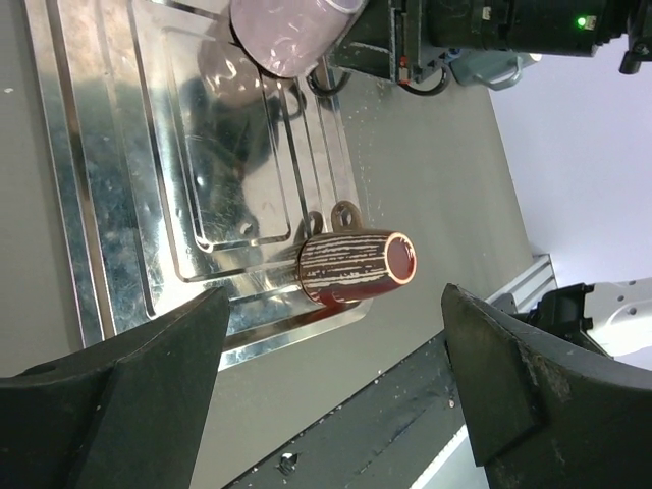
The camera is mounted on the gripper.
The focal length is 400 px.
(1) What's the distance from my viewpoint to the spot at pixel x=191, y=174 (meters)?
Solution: Maybe 0.292 meters.
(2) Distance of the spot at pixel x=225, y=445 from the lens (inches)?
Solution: About 10.9 inches.
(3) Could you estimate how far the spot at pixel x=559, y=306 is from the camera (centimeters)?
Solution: Somewhere near 45.3 centimeters.
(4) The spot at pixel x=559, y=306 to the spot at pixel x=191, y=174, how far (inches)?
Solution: About 16.5 inches, straight-line.
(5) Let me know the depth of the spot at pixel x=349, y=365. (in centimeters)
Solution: I'd say 37.0 centimeters.
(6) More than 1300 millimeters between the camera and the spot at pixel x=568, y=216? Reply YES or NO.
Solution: NO
